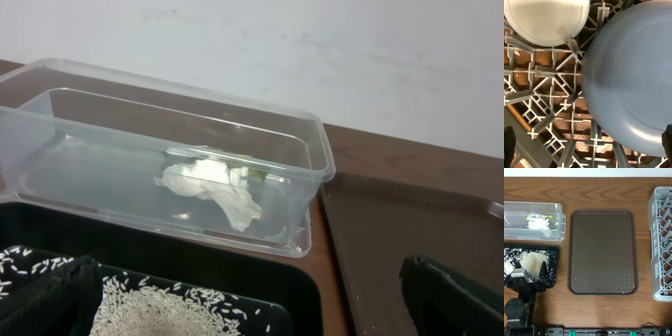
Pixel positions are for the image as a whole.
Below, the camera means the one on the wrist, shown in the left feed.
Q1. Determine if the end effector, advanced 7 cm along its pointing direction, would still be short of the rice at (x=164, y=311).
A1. Yes.

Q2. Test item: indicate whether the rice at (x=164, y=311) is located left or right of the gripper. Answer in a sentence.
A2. Pretty sure it's left.

